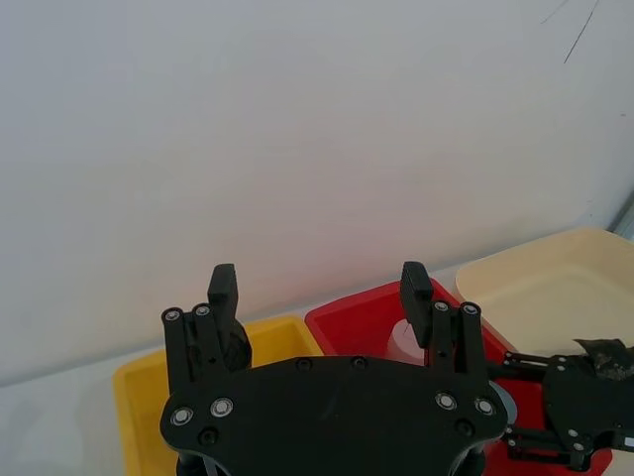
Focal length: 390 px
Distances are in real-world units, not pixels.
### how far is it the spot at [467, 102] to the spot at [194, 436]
45.5 cm

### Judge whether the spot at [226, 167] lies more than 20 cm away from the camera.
Yes

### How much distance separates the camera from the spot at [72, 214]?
32.2 cm

